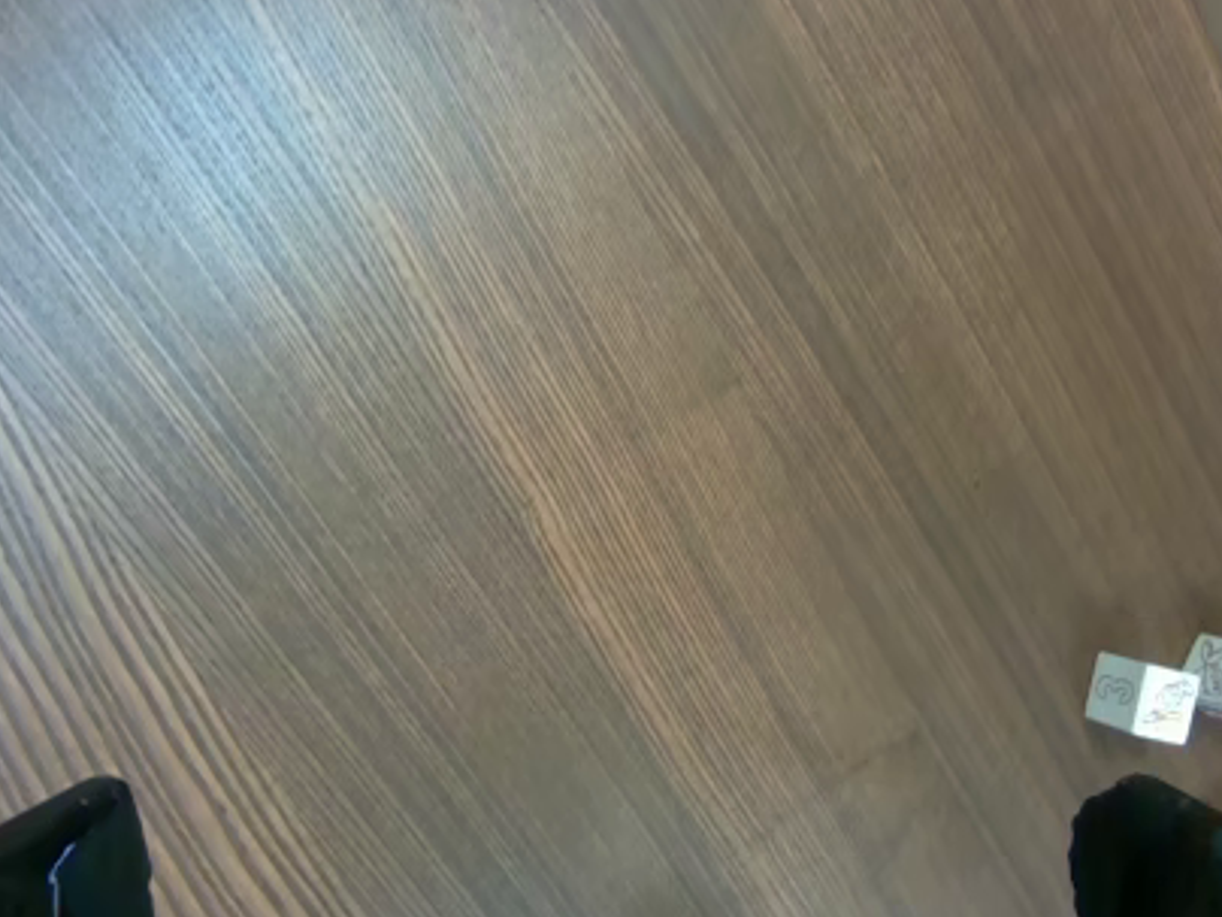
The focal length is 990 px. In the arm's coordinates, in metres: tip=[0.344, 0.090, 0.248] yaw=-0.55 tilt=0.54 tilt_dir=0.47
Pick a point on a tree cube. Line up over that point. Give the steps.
Tree cube: at (1141, 703)
Going straight down, the gripper lands at: (406, 573)
Gap right in the image ≈ 0.298 m
Gap up in the image ≈ -0.058 m
Image right, in the arm's axes = (cos(yaw), sin(yaw)) = (cos(-0.55), sin(-0.55)) = (0.853, -0.523)
Image up, in the arm's axes = (-sin(yaw), cos(yaw)) = (0.523, 0.853)
Move = gap right × image right + gap up × image up = 0.298 × (0.853, -0.523) + (-0.058) × (0.523, 0.853) = (0.224, -0.205) m
Goal = tip + move = (0.344, 0.090) + (0.224, -0.205) = (0.568, -0.115) m
Distance to move = √(0.224² + (-0.205)²) = 0.304 m
Lined up before moving (within 0.02 m)? 0.304 ≥ 0.02, so no
